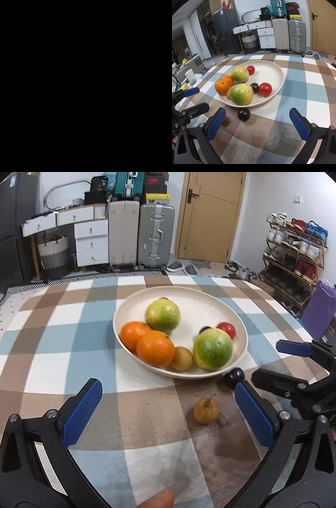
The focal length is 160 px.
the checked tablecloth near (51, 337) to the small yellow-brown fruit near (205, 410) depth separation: 6.5 cm
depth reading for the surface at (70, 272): 138.6 cm
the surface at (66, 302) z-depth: 27.1 cm
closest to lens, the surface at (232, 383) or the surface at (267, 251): the surface at (232, 383)
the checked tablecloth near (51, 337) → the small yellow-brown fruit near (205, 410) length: 23.7 cm
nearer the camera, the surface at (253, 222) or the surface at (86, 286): the surface at (86, 286)
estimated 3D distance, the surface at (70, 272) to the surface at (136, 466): 186.2 cm
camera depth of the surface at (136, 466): 10.7 cm
